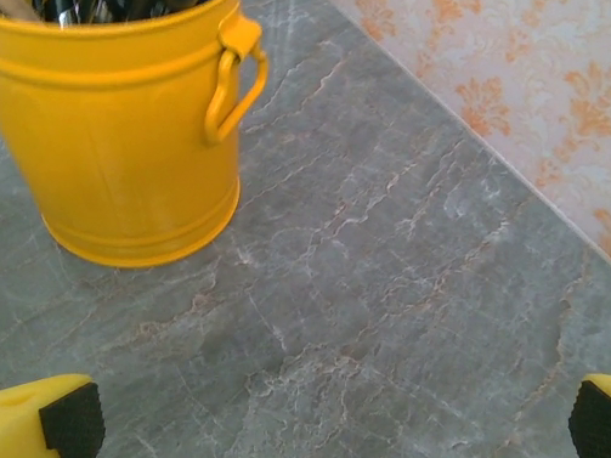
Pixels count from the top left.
point 487,273 vs the yellow bucket near 112,113, which is further away
Answer in a sentence.
The more distant is point 487,273.

Looking at this photo, would you say point 158,168 is nearer to the camera than point 418,277? Return a boolean.
true

Depth estimate for point 344,143, please. Answer in a sentence.
The camera is 10.9 inches from point 344,143.

is the camera less than 3.4 inches away from point 81,159
Return a boolean.
false

What's the distance to point 530,427 from the camera position? Tell me briefly.
Around 7.5 inches.

